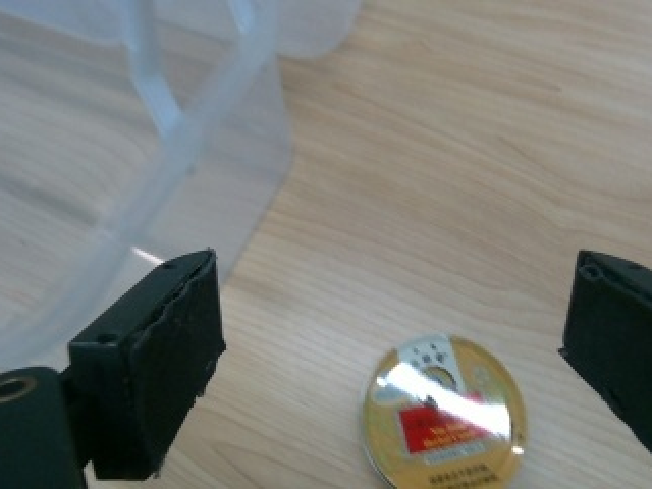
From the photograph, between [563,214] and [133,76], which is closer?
[563,214]

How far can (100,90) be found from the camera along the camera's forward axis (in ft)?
1.025

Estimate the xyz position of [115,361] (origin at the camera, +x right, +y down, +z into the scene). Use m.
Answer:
(-0.029, 0.016, 0.064)

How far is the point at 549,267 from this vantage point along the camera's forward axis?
23.2cm

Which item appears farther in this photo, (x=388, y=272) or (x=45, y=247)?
(x=45, y=247)

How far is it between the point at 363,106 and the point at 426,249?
0.109 m

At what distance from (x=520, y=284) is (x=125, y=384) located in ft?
0.692

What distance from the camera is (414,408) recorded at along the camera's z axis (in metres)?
0.182

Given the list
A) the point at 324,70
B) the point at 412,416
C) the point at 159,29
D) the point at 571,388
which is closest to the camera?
the point at 412,416

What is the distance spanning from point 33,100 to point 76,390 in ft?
1.045

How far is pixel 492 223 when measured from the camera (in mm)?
247

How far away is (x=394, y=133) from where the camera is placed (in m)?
0.279

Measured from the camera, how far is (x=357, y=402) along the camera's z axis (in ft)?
0.691

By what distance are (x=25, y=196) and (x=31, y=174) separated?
17mm

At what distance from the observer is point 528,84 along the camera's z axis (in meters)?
0.289

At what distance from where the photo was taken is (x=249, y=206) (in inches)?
10.35

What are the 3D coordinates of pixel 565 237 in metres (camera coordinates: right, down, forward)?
(0.134, -0.004, 0.239)

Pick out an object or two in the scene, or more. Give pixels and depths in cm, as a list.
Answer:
- tin (445, 422): 17.9 cm
- box wall (98, 153): 28.8 cm
